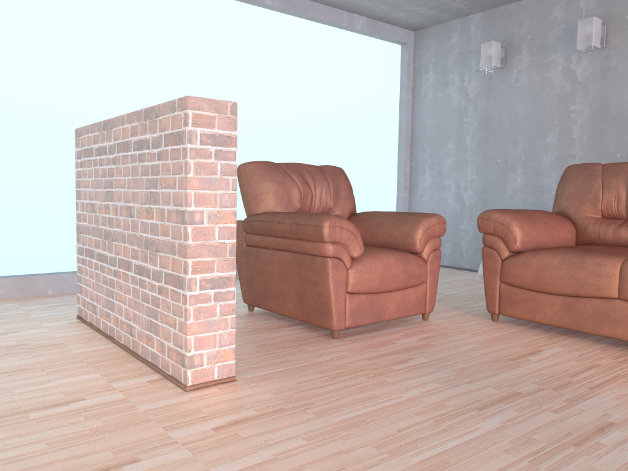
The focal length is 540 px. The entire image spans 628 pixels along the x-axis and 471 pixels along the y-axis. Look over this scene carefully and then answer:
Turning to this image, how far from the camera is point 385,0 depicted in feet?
16.1

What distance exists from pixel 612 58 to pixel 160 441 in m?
4.32

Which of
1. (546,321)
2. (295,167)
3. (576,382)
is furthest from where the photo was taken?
(295,167)

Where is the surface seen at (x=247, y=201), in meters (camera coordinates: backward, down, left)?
(-3.20, -0.20, 0.39)

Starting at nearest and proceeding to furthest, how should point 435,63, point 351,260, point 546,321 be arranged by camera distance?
point 351,260
point 546,321
point 435,63

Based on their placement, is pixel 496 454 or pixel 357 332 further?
pixel 357 332

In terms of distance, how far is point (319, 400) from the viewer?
191cm

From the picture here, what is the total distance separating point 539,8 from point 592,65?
2.41 ft

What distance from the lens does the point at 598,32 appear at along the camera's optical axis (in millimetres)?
4227

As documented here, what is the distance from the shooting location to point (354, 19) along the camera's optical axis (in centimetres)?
526

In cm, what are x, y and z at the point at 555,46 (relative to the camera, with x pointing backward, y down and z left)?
(-459, -159, -204)

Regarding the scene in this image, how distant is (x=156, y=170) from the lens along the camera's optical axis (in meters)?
2.13

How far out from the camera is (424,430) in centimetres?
168

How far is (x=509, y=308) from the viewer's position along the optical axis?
307cm

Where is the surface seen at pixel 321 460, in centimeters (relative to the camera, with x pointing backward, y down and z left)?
(-148, 61, -2)

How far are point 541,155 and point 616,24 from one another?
3.70 feet

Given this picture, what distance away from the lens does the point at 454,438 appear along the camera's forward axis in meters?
1.63

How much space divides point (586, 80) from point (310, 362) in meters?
3.52

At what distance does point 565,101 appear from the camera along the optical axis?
14.9 ft

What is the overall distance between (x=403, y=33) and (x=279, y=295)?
3.81 meters

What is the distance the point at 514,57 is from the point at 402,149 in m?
1.46

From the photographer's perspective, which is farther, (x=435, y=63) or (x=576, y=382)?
(x=435, y=63)
